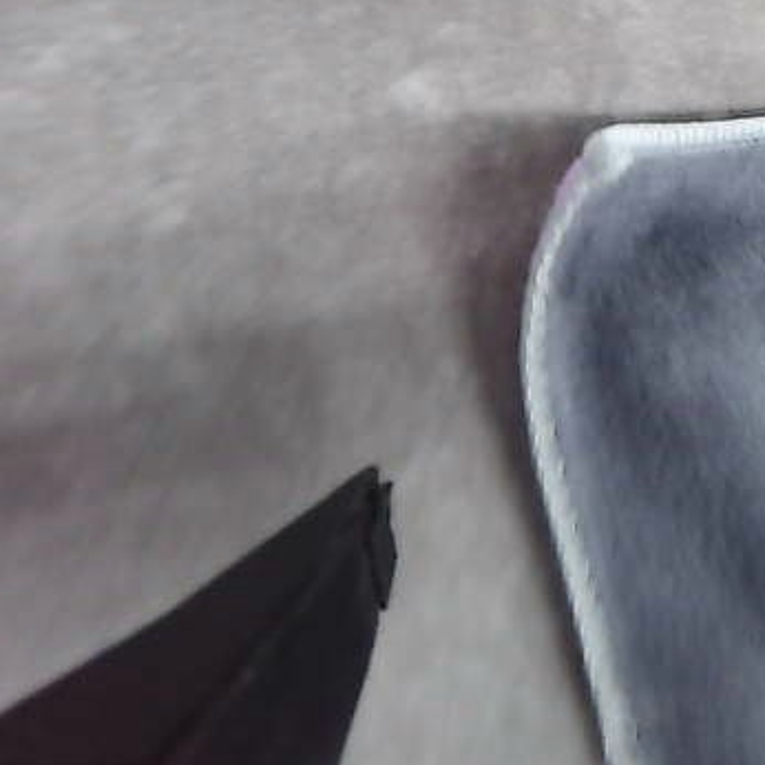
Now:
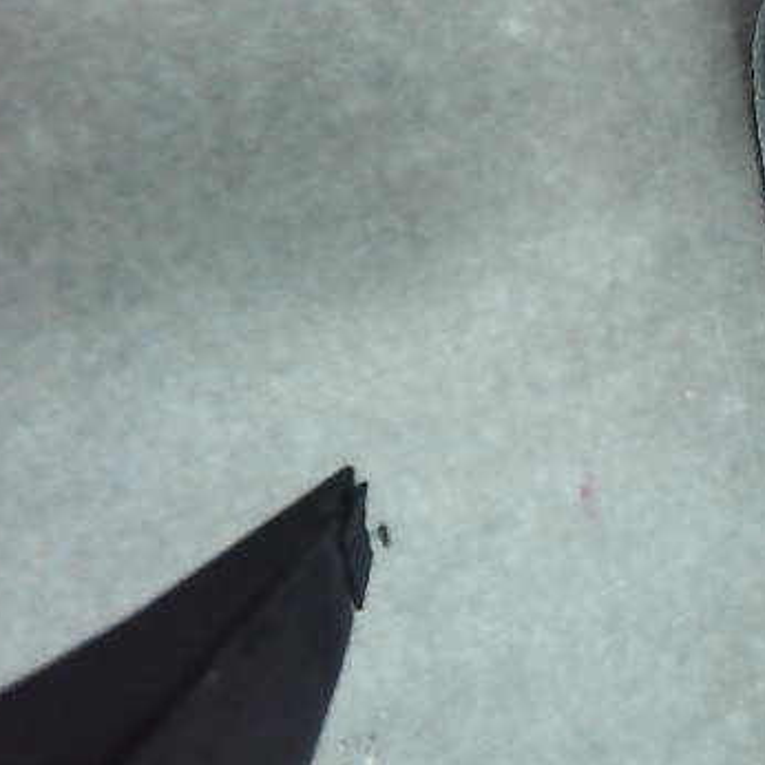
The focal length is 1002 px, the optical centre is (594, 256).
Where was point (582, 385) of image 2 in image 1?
out of view
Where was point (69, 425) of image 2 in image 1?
out of view
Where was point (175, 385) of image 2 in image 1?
out of view
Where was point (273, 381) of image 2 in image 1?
out of view
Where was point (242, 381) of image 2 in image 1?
out of view
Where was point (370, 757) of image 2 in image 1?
out of view
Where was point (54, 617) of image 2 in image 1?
out of view
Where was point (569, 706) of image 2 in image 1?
out of view
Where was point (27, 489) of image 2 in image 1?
out of view
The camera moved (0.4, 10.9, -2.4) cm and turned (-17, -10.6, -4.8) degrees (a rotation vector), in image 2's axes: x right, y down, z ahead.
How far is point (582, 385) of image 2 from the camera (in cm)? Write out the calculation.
Same point in image 1: out of view, so can't triangulate
Depth by eye ≈ 22.0 cm
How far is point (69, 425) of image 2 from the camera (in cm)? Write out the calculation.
Same point in image 1: out of view, so can't triangulate
Depth by eye ≈ 18.5 cm
